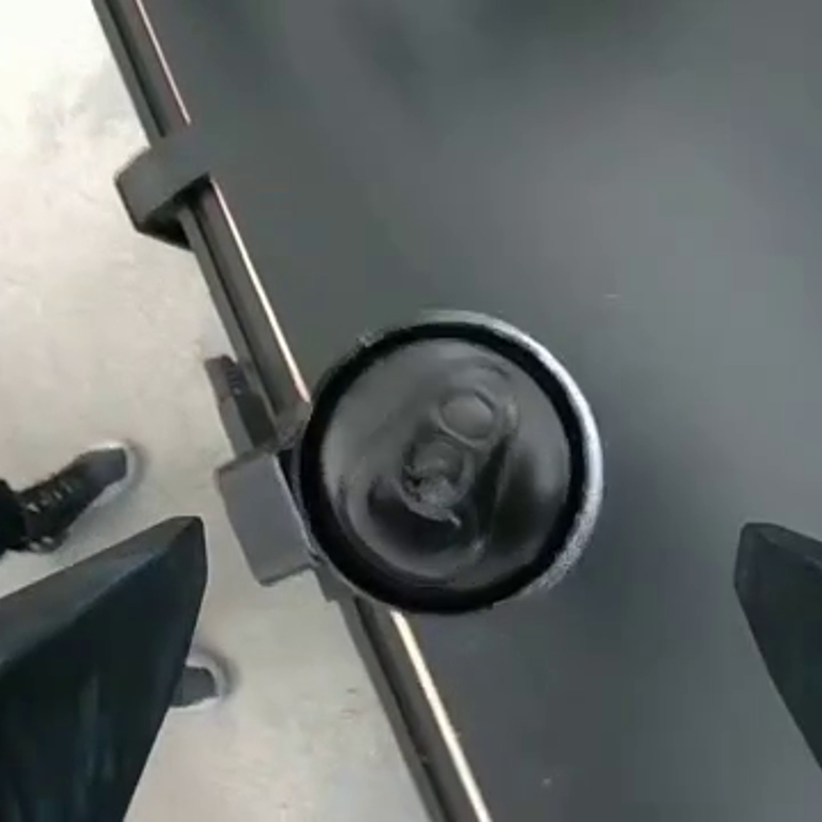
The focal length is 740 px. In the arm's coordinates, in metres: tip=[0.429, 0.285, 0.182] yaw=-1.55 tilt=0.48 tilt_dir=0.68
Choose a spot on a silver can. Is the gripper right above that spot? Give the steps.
Silver can: pixel (448, 464)
Spot straight below the gripper: (502, 523)
Offset right in the image ≈ -0.010 m
Offset up in the image ≈ 0.010 m
Image right, in the arm's axes = (cos(yaw), sin(yaw)) = (cos(-1.55), sin(-1.55)) = (0.021, -1.000)
Image up, in the arm's axes = (-sin(yaw), cos(yaw)) = (1.000, 0.021)
Move = offset right * image right + offset up * image up = -0.010 * (0.021, -1.000) + 0.010 * (1.000, 0.021) = (0.010, 0.010) m
Goal = tip + move = (0.429, 0.285) + (0.010, 0.010) = (0.439, 0.295) m
Distance to move = sqrt(0.010^2 + 0.010^2) = 0.014 m
Lined up (within 0.02 m)? 0.014 < 0.02, so yes
